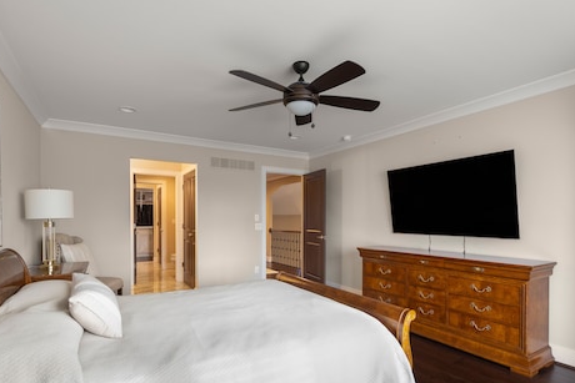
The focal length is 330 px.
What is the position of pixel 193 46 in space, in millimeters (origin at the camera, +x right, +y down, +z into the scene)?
(-694, -1057, 2488)

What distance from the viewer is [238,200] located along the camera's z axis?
5546mm

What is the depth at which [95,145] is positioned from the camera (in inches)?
176

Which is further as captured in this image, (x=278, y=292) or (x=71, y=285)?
(x=278, y=292)

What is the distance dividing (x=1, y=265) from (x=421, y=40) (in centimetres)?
319

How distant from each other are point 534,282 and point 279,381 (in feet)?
8.20

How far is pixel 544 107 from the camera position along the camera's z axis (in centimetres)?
319

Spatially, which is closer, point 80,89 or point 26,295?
point 26,295

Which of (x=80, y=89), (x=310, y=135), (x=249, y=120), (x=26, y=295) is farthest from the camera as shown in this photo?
(x=310, y=135)

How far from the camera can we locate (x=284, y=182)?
28.7 ft

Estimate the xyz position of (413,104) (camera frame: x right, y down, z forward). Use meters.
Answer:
(1.39, -0.95, 3.73)

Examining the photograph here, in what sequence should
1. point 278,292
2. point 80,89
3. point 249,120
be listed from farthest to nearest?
point 249,120 > point 80,89 > point 278,292

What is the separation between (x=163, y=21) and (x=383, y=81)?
6.29ft

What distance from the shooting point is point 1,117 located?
8.45 feet

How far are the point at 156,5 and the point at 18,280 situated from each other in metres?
2.04

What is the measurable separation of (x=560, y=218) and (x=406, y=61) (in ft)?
6.64

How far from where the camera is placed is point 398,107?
3.83 m

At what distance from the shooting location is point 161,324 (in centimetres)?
192

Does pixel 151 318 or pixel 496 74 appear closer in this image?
pixel 151 318

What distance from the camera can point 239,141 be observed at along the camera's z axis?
5.31 meters

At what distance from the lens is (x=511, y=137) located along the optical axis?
3.42m

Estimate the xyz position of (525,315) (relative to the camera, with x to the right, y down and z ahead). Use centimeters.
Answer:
(202, 105, 276)

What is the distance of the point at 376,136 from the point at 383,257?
1.83 m
